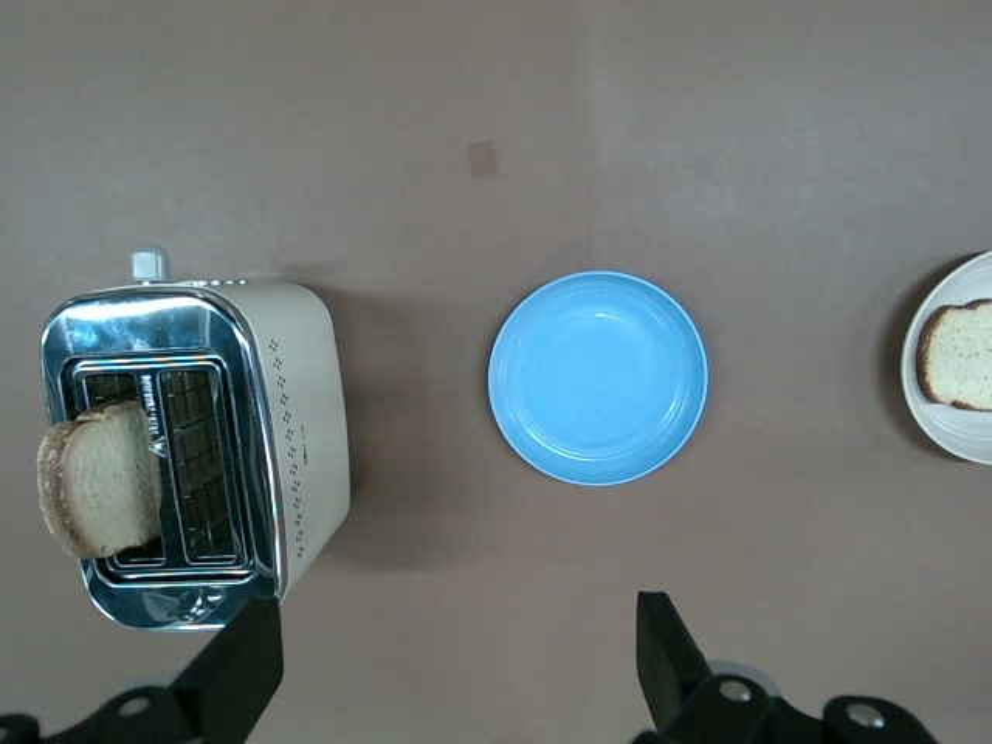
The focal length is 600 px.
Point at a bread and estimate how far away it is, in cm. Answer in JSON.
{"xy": [98, 465], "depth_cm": 38.9}
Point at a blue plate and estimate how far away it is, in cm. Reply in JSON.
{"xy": [597, 363], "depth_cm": 55.7}
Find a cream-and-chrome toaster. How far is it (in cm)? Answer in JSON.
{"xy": [228, 363], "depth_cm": 39.5}
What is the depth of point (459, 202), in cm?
54.7
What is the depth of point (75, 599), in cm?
63.4
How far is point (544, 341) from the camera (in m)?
0.555
